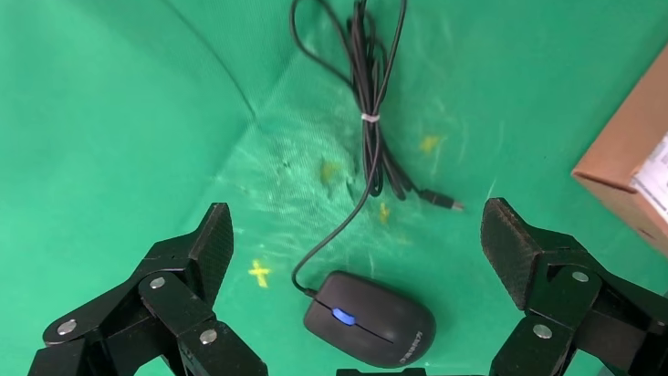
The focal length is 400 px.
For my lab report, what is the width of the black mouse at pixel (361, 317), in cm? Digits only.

5.6

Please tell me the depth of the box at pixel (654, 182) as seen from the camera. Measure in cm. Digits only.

34.1

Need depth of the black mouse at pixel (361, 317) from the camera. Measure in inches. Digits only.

11.0

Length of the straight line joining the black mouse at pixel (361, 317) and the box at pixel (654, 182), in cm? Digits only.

28.3

